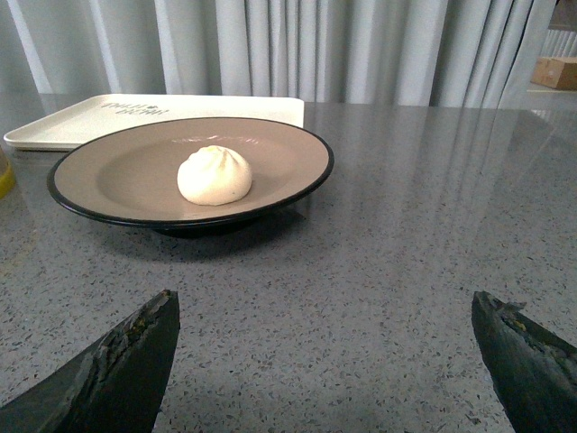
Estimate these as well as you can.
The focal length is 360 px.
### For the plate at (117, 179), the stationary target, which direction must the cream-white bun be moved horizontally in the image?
Left.

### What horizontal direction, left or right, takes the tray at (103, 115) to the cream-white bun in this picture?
Right.

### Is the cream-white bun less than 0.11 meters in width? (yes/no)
Yes.

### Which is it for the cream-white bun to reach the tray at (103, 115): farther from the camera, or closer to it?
Farther.

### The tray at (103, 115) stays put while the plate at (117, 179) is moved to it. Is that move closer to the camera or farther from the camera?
Farther.

